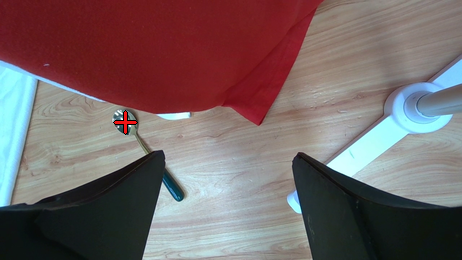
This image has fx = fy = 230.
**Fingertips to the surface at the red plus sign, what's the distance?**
Distance is 29.5 centimetres.

